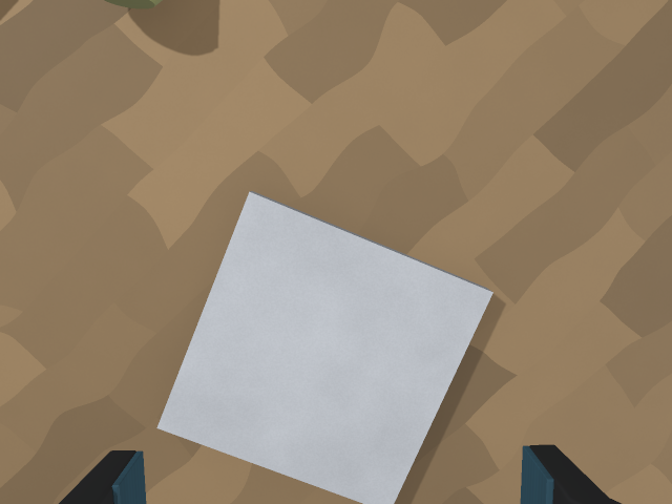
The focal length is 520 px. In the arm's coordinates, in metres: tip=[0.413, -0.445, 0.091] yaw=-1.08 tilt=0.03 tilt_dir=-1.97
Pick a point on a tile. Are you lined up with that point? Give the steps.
Tile: at (321, 353)
Where the gripper would land: (329, 371)
Gap right in the image ≈ -0.003 m
Gap up in the image ≈ 0.007 m
Image right, in the arm's axes = (cos(yaw), sin(yaw)) = (cos(-1.08), sin(-1.08)) = (0.471, -0.882)
Image up, in the arm's axes = (-sin(yaw), cos(yaw)) = (0.882, 0.471)
Move = gap right × image right + gap up × image up = -0.003 × (0.471, -0.882) + 0.007 × (0.882, 0.471) = (0.005, 0.006) m
Target = tip + move = (0.413, -0.445) + (0.005, 0.006) = (0.418, -0.439) m
Distance to move = √(0.005² + 0.006²) = 0.008 m
Lined up (within 0.02 m)? 0.008 < 0.02, so yes
